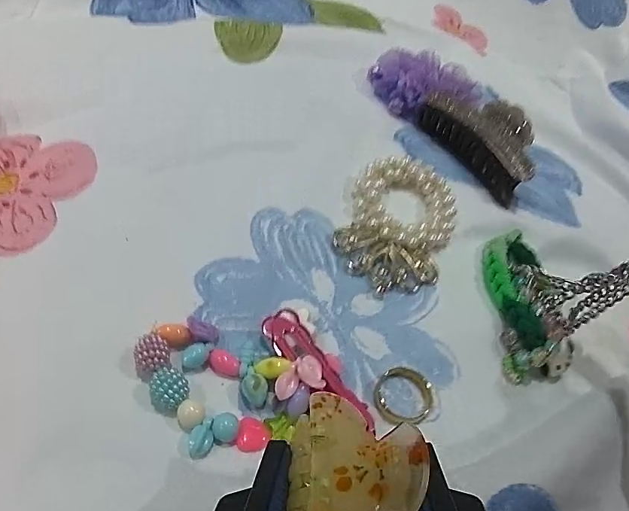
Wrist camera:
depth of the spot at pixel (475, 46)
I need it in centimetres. 48.2
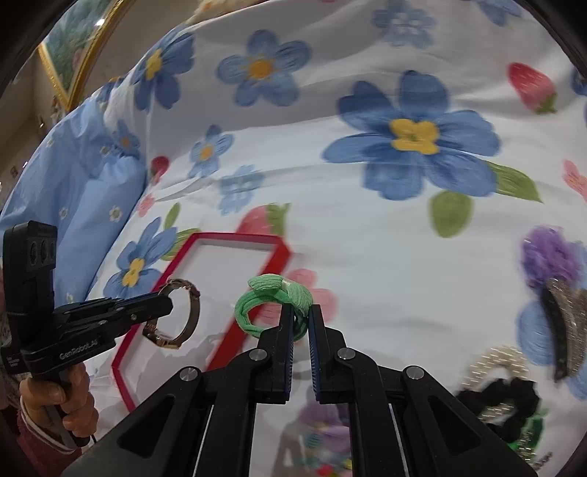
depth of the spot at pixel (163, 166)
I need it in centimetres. 55.8
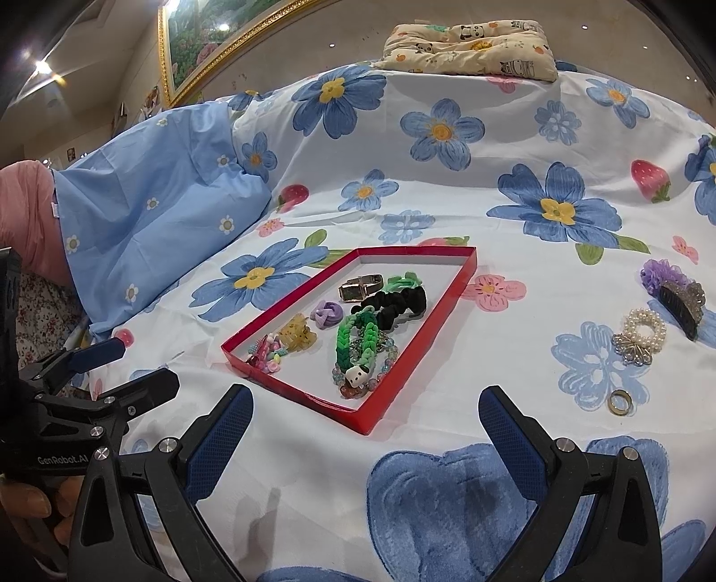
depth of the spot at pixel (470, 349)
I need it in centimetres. 23.7
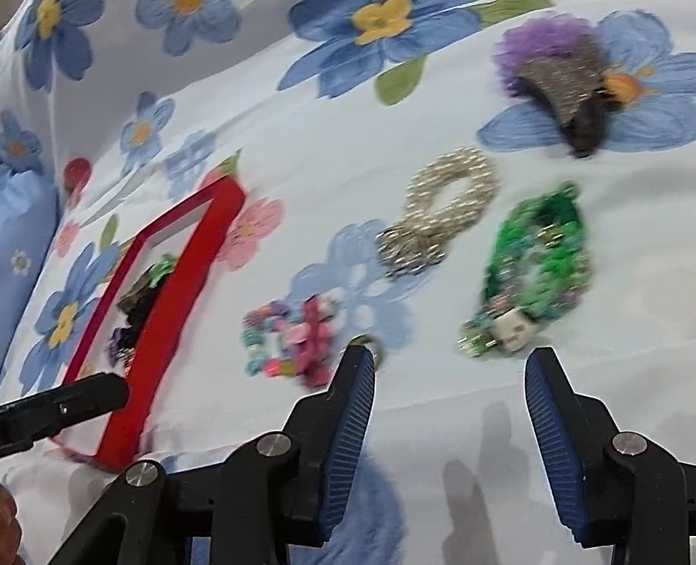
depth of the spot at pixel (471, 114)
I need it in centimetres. 30.4
